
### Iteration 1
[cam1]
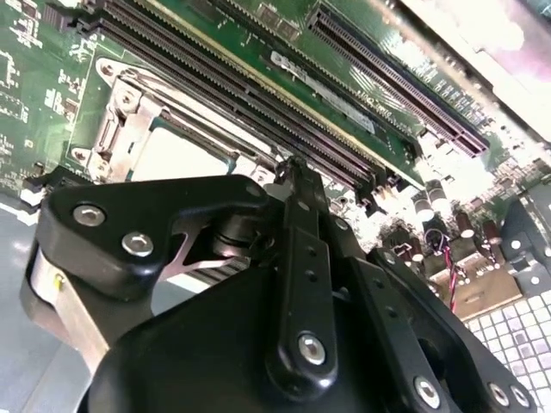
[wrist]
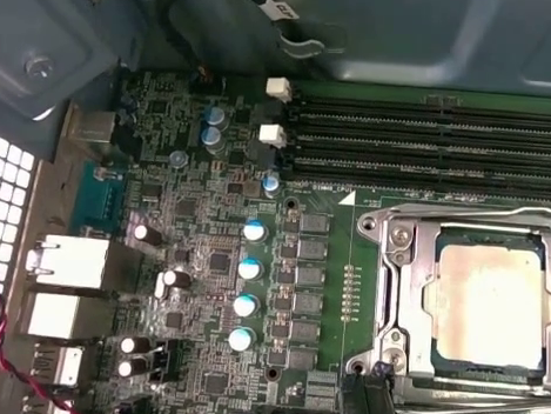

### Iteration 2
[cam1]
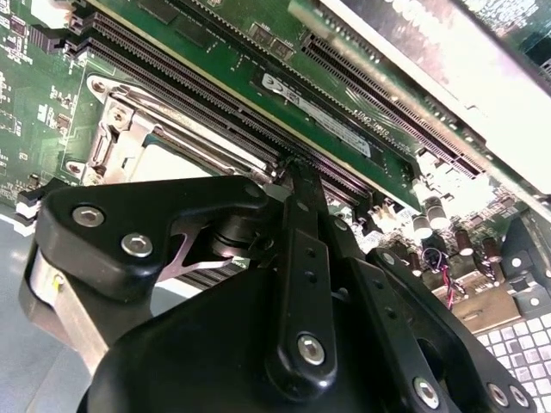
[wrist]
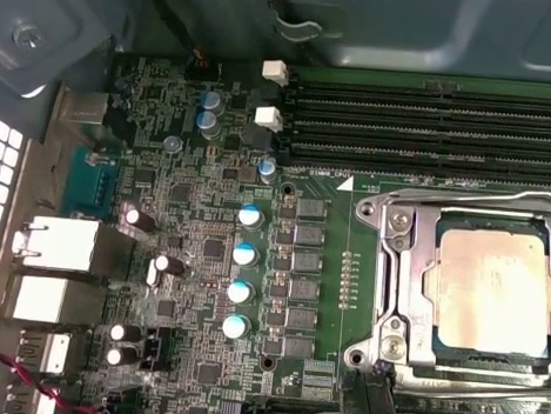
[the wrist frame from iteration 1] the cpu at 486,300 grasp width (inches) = 1.8
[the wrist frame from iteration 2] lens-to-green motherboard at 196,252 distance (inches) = 7.2
